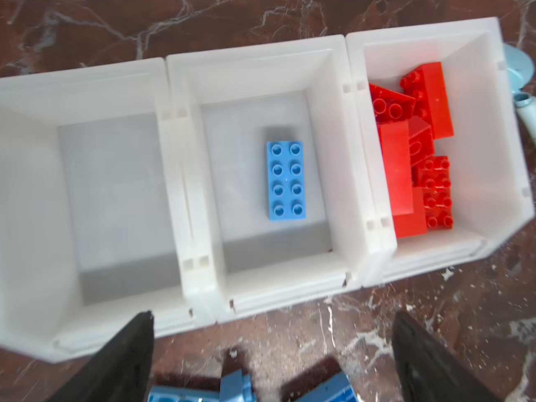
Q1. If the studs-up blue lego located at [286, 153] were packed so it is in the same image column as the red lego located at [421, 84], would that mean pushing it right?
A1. yes

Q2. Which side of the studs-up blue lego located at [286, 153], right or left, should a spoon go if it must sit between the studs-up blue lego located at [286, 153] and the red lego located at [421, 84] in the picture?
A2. right

